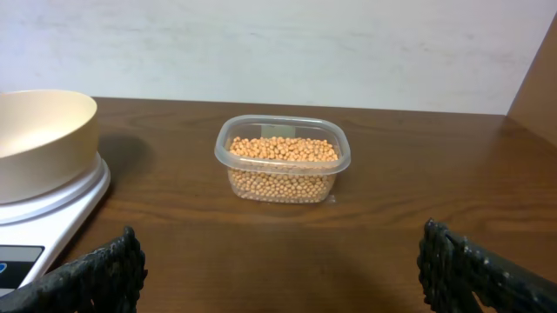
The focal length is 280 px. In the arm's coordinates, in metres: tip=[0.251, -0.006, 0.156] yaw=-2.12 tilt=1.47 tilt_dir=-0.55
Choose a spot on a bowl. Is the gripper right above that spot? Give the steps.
Bowl: pixel (35, 130)
Going straight down, the gripper lands: below the image
Error right in the image: about -0.301 m
Error up in the image: about 0.250 m
Image right, in the arm's axes = (cos(yaw), sin(yaw)) = (cos(-2.12), sin(-2.12)) = (-0.522, -0.853)
Image up, in the arm's axes = (-sin(yaw), cos(yaw)) = (0.853, -0.522)
Move = error right * image right + error up * image up = -0.301 * (-0.522, -0.853) + 0.250 * (0.853, -0.522) = (0.370, 0.126) m
Goal = tip + move = (0.251, -0.006) + (0.370, 0.126) = (0.621, 0.120) m
Length of the move = sqrt(0.370^2 + 0.126^2) = 0.391 m
Lined up (within 0.02 m)? 0.391 >= 0.02, so no
